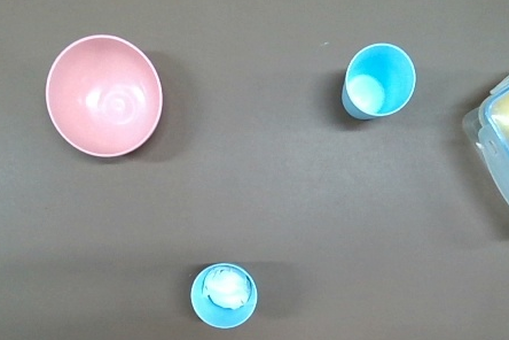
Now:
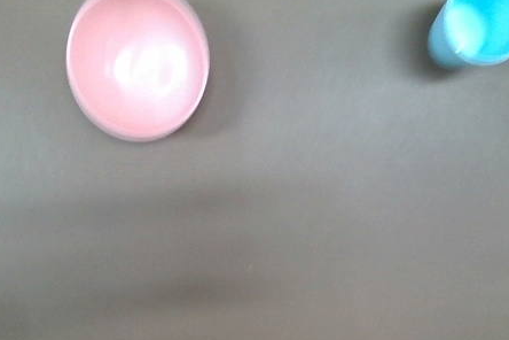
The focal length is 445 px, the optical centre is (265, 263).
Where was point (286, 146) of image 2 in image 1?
[225, 173]
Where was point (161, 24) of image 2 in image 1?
[127, 69]
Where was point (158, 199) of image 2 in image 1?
[115, 211]
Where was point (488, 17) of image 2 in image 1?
[384, 87]
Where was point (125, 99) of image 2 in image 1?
[93, 126]
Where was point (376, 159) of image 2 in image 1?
[299, 188]
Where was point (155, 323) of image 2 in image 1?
[103, 321]
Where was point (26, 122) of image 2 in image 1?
[5, 139]
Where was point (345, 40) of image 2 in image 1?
[276, 93]
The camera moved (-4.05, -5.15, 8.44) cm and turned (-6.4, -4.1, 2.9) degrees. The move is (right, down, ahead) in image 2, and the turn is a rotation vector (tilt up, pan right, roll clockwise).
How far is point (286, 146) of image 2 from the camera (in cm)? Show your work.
Same point in image 1: (225, 173)
Lens distortion: small
Corrected for the turn = (225, 173) rotated by (6.4, 4.1, -2.9) degrees = (250, 122)
Parallax in x = 250 - 286 = -36 px
Pixels from centre = 250 - 265 = -15 px
Depth = (focal length * move right - pixels from centre * move ahead) / parallax = (445 * (-4.05) - (-15) * 8.44) / (-36) = (-1802.25 - (-126.6)) / (-36) = -1675.65 / (-36) = 46.5 cm
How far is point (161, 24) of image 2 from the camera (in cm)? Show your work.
Same point in image 1: (127, 69)
Lens distortion: small
Corrected for the turn = (127, 69) rotated by (6.4, 4.1, -2.9) degrees = (143, 18)
Parallax in x = 143 - 161 = -18 px
Pixels from centre = 143 - 265 = -122 px
Depth = (focal length * move right - pixels from centre * move ahead) / parallax = (445 * (-4.05) - (-122) * 8.44) / (-18) = (-1802.25 - (-1029.68)) / (-18) = -772.57 / (-18) = 42.9 cm
